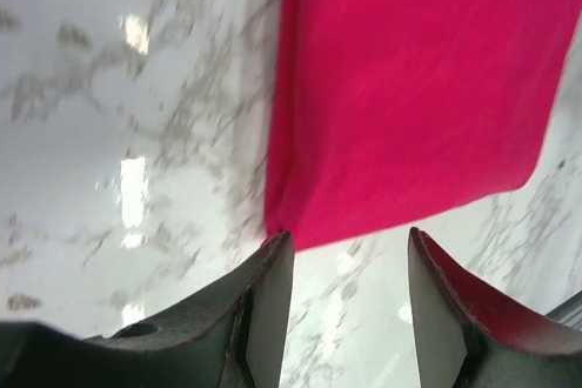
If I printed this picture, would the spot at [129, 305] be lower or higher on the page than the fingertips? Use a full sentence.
The spot at [129, 305] is lower in the picture.
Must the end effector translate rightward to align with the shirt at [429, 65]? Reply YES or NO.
YES.
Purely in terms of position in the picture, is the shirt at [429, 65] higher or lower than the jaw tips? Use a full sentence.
The shirt at [429, 65] is higher in the picture.
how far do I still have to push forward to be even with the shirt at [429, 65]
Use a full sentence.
The gripper's remaining advance to be level with the shirt at [429, 65] is 9.5cm.
